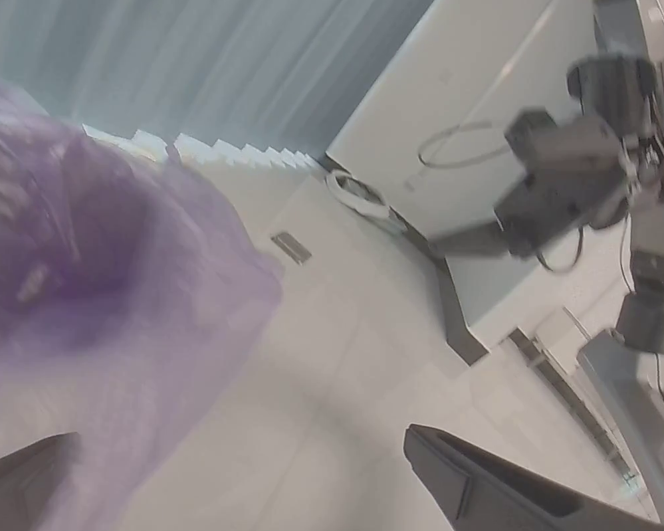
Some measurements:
Comparing pixel x=530, y=97 with pixel x=461, y=294, the nearer to the camera is pixel x=461, y=294.
Looking through the camera, pixel x=244, y=528 is about 0.32 meters away.
From pixel x=461, y=294 to pixel x=263, y=216 it is 0.94 meters.
Along the camera's viewing axis, pixel x=429, y=155 is 2.12 meters out.
Relative to the camera, pixel x=263, y=216 sits at a depth of 1.01 meters.
Measured from the camera, pixel x=322, y=349 is 0.69 meters away.
